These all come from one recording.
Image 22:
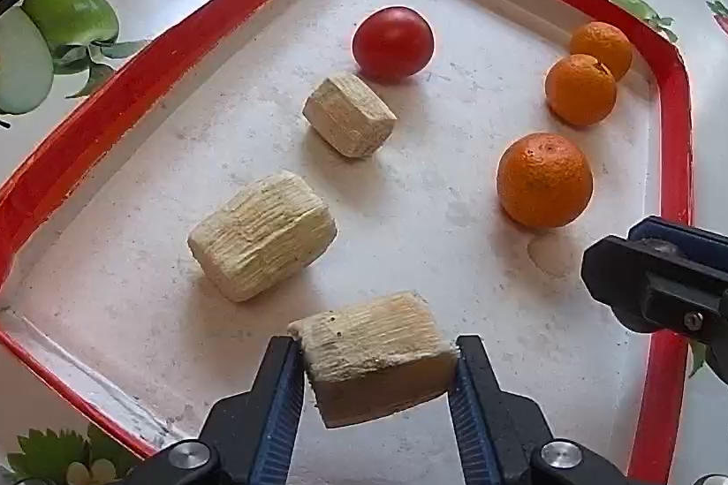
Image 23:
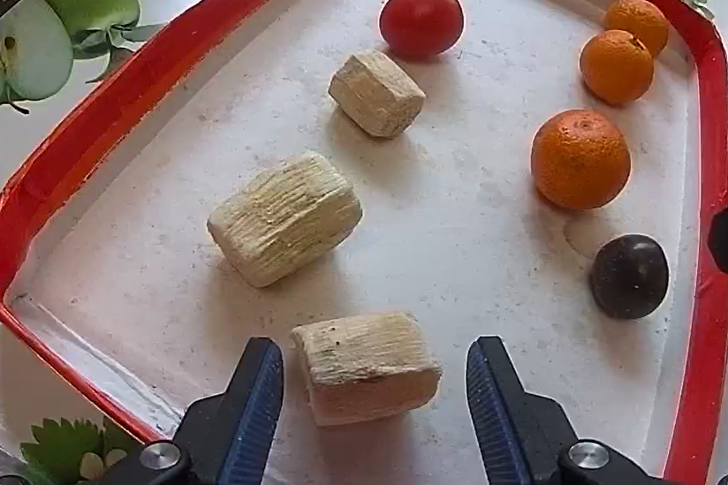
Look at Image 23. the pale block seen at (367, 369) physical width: 30mm
